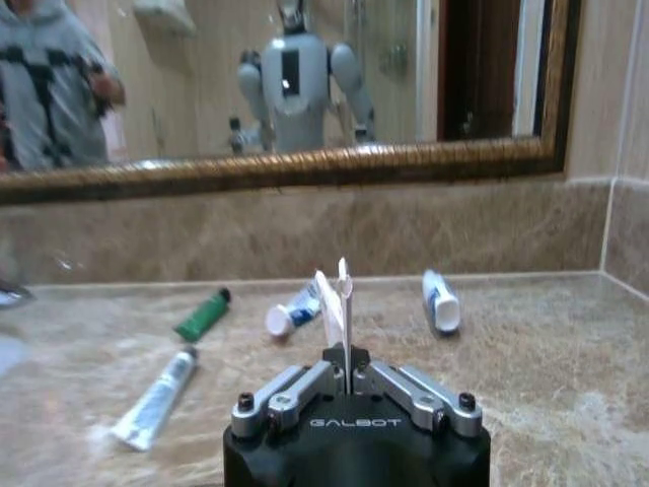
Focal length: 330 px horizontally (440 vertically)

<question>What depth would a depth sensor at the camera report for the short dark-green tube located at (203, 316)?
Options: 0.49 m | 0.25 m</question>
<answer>0.49 m</answer>
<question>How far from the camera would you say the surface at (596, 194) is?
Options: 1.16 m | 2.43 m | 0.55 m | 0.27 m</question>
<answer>0.55 m</answer>
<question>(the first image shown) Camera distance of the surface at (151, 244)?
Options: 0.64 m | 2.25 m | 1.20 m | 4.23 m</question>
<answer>0.64 m</answer>
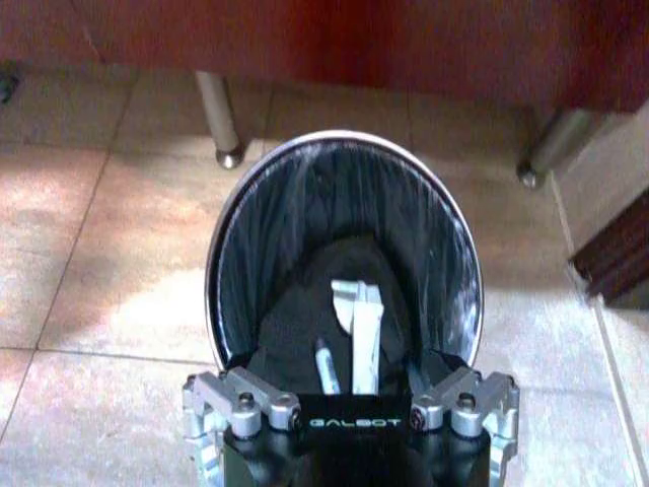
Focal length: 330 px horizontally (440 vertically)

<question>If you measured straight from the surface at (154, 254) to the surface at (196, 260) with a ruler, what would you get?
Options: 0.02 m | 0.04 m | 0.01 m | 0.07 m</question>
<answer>0.07 m</answer>
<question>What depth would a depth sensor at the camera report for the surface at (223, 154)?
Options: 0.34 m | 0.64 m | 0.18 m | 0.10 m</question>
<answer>0.64 m</answer>
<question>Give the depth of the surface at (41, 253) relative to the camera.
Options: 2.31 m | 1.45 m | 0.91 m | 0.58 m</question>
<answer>0.58 m</answer>
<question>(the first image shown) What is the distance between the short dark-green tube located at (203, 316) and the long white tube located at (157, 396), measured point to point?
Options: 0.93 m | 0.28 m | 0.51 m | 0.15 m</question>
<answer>0.15 m</answer>
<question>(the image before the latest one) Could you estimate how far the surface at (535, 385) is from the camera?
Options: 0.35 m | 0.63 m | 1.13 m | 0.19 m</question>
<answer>0.35 m</answer>
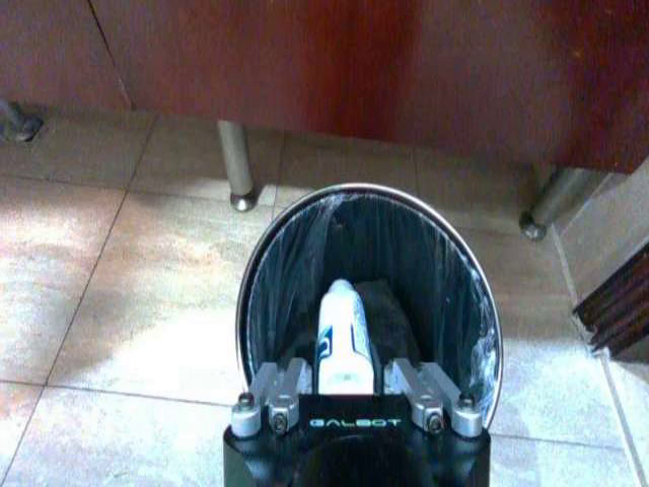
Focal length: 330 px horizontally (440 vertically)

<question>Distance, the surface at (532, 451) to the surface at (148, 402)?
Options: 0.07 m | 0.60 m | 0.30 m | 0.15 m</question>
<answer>0.60 m</answer>
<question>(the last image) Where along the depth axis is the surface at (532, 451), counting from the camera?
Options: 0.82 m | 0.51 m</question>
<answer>0.51 m</answer>
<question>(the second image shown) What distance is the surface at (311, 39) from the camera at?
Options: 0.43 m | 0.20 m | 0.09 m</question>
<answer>0.43 m</answer>
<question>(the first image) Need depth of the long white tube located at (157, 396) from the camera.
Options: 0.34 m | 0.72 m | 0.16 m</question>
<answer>0.34 m</answer>
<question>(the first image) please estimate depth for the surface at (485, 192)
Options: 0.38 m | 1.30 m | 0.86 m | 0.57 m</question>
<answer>0.57 m</answer>
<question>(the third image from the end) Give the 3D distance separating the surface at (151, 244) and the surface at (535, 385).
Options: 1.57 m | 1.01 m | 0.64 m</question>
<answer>0.64 m</answer>
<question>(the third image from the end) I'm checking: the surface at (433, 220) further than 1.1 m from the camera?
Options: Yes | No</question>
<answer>No</answer>
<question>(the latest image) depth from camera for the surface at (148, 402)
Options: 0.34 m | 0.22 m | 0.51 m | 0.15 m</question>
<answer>0.51 m</answer>
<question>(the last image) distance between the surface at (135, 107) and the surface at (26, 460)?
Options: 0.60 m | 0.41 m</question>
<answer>0.41 m</answer>
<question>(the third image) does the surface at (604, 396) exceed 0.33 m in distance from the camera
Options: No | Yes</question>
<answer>Yes</answer>
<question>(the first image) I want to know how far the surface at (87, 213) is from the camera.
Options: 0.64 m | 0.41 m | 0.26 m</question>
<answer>0.64 m</answer>
